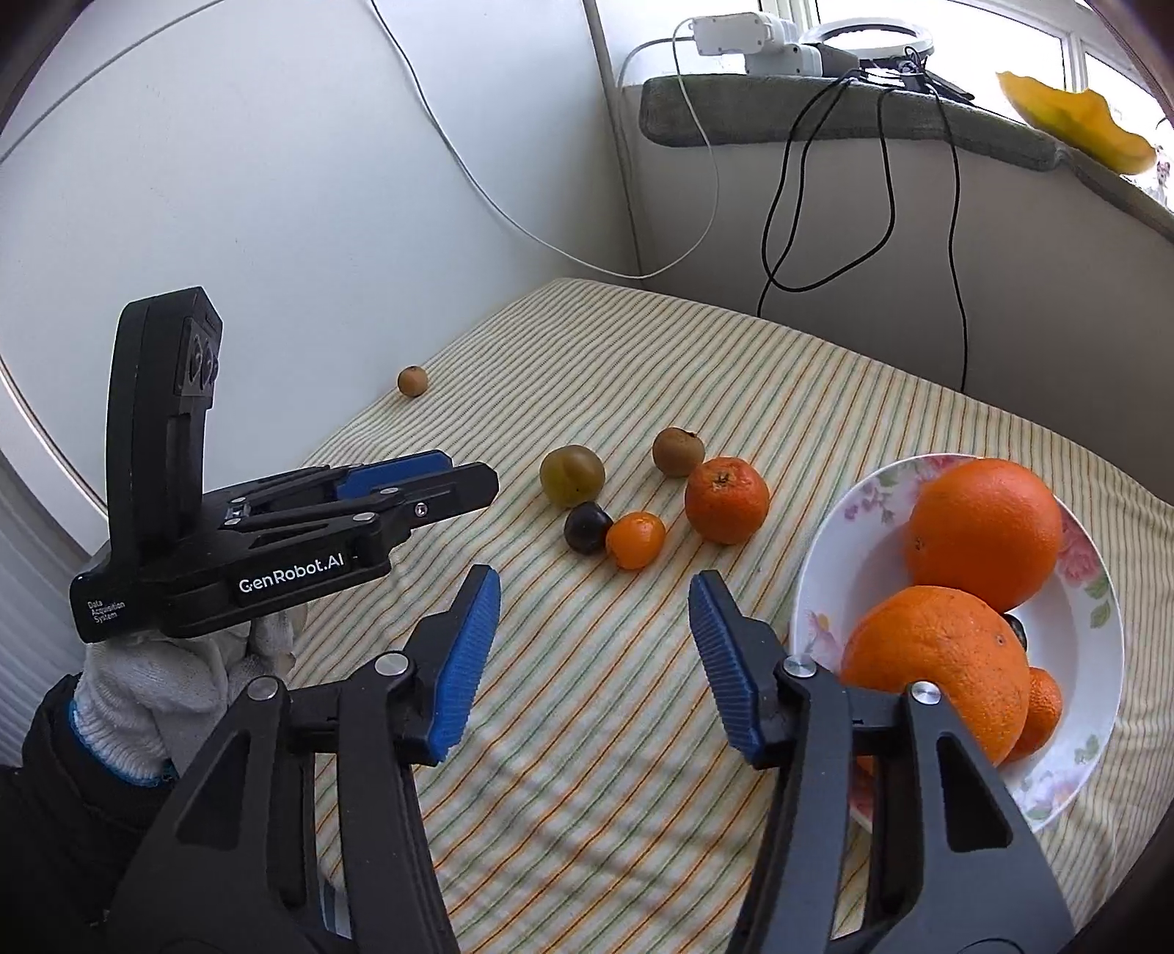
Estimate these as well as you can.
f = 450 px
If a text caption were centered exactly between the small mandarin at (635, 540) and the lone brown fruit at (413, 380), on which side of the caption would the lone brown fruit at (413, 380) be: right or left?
left
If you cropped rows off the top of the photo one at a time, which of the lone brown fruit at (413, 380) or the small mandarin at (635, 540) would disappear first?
the lone brown fruit
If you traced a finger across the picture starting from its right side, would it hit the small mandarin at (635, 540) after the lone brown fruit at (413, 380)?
no
